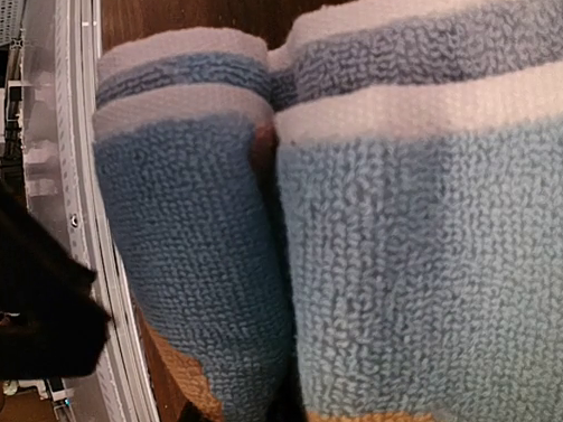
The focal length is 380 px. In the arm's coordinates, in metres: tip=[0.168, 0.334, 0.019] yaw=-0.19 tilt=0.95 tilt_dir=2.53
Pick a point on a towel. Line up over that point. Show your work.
Towel: at (423, 105)
Going straight down, the gripper lands at: (278, 379)
Offset right in the image: about 0.049 m
Offset up in the image: about 0.069 m
Image right, in the arm's axes = (cos(yaw), sin(yaw)) = (cos(-0.19), sin(-0.19)) = (0.982, -0.189)
Image up, in the arm's axes = (-sin(yaw), cos(yaw)) = (0.189, 0.982)
Move = offset right * image right + offset up * image up = 0.049 * (0.982, -0.189) + 0.069 * (0.189, 0.982) = (0.061, 0.058) m
New position = tip + move = (0.168, 0.334) + (0.061, 0.058) = (0.229, 0.392) m
Distance to move = sqrt(0.061^2 + 0.058^2) = 0.084 m
Lined up before the move (within 0.02 m)? 0.084 >= 0.02, so no
